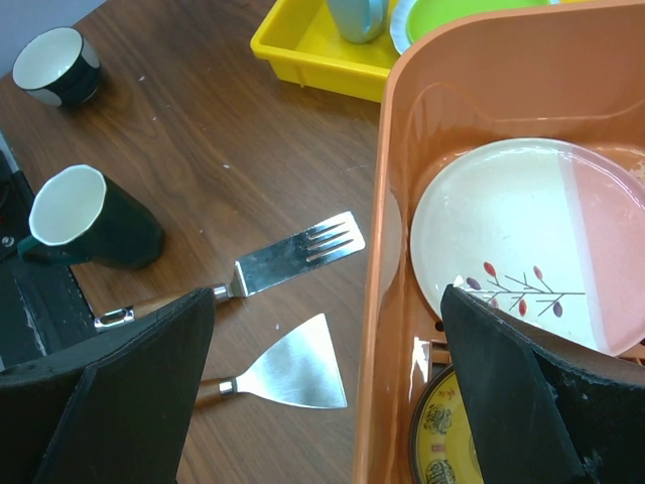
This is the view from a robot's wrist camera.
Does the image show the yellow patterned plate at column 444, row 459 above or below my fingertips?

below

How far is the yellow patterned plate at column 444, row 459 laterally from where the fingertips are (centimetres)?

right by 8.8

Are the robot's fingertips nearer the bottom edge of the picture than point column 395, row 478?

no

